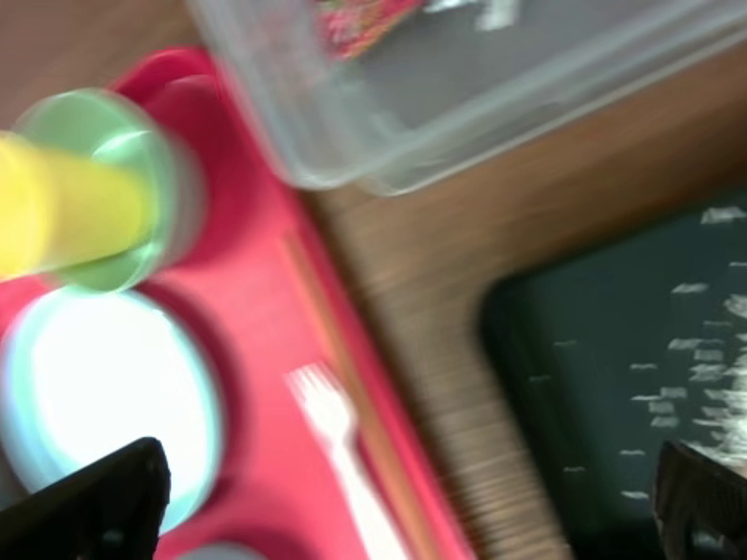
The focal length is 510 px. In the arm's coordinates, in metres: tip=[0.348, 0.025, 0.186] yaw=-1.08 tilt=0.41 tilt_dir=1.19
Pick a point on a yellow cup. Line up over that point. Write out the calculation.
Yellow cup: pixel (38, 210)
Spot straight below the gripper: (505, 302)
Offset right in the picture ≈ -0.227 m
Offset up in the picture ≈ 0.049 m
Picture right, in the arm's axes = (cos(yaw), sin(yaw)) = (cos(-1.08), sin(-1.08)) = (0.471, -0.882)
Picture up, in the arm's axes = (-sin(yaw), cos(yaw)) = (0.882, 0.471)
Move = offset right · picture right + offset up · picture up = -0.227 · (0.471, -0.882) + 0.049 · (0.882, 0.471) = (-0.064, 0.223) m
New position = tip + move = (0.348, 0.025) + (-0.064, 0.223) = (0.284, 0.248) m
Length of the move = √((-0.064)² + 0.223²) = 0.232 m
Lined up before the move (within 0.02 m)? 0.232 ≥ 0.02, so no
